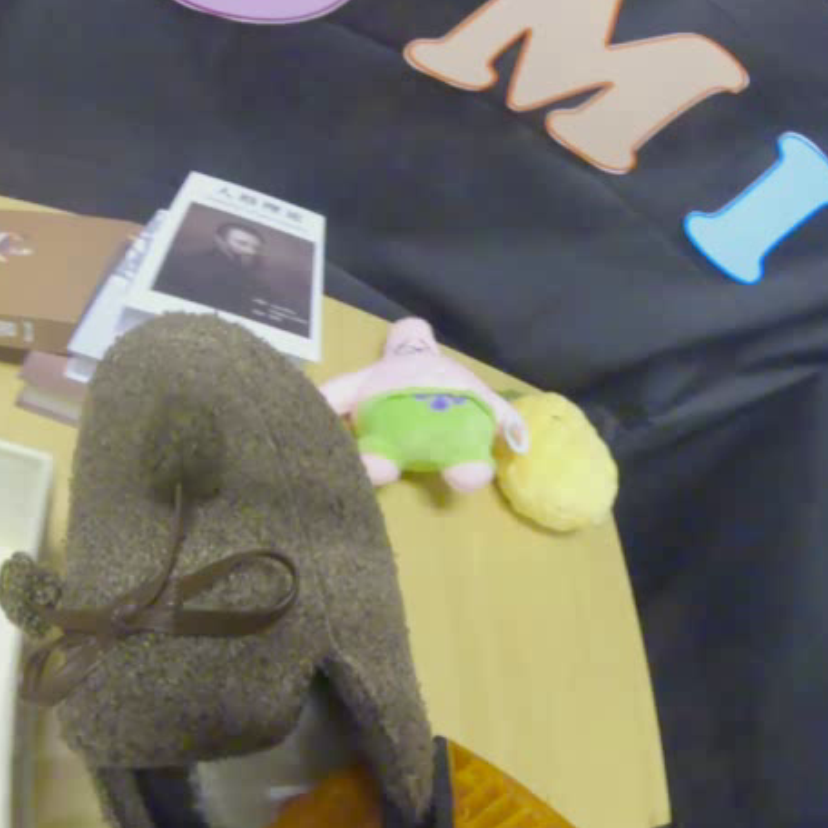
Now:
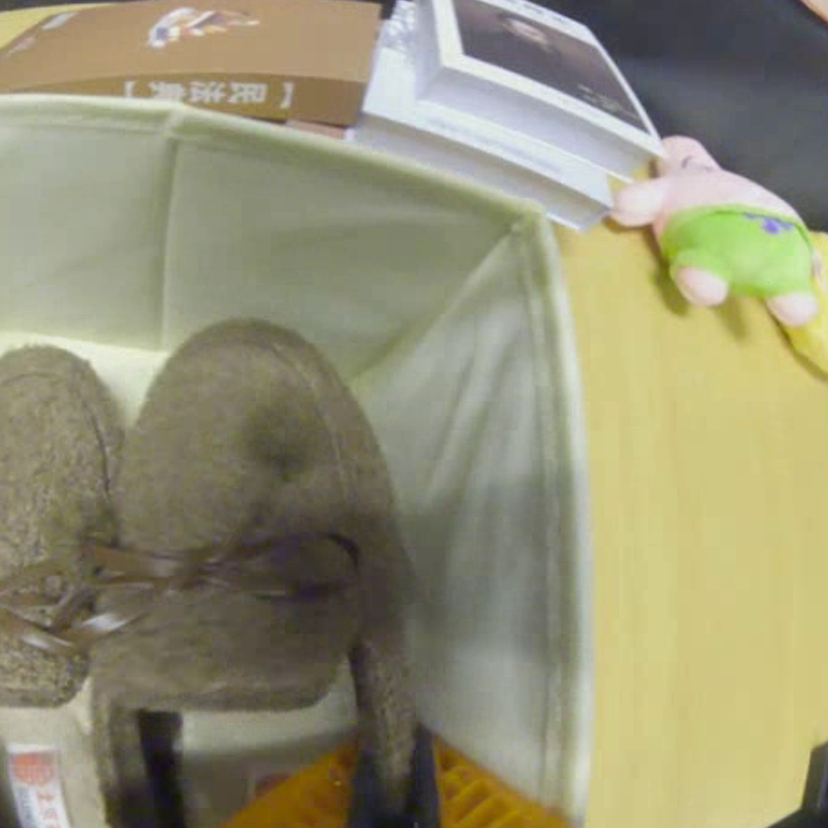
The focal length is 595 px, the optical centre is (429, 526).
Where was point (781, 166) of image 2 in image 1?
[538, 325]
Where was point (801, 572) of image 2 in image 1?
[503, 710]
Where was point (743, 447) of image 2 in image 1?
[424, 603]
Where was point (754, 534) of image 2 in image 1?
[434, 678]
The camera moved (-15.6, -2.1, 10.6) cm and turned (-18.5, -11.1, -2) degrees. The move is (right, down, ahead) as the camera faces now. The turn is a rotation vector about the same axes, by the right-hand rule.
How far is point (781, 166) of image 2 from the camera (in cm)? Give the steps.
In image 1: (538, 325)
Lens distortion: too large to triangulate
Depth ≈ 58.7 cm
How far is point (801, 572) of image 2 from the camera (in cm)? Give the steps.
In image 1: (503, 710)
Lens distortion: too large to triangulate
Depth ≈ 46.0 cm
